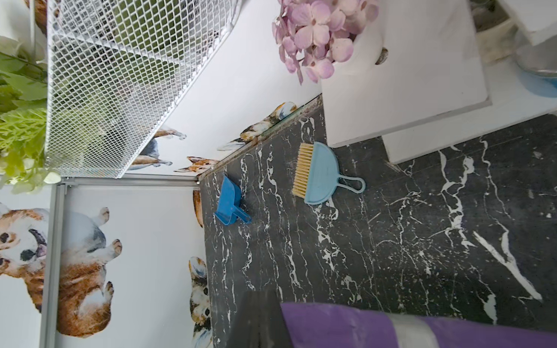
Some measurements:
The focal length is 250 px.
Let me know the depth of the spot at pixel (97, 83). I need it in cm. Looks like 19.7 cm.
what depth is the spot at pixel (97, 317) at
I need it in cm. 66.8 cm, roughly.
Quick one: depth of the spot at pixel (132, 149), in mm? Depth: 328 mm.
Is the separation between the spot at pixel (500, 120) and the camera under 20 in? Yes.
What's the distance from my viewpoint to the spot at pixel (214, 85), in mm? About 464 mm.
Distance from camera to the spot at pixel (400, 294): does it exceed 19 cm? Yes.
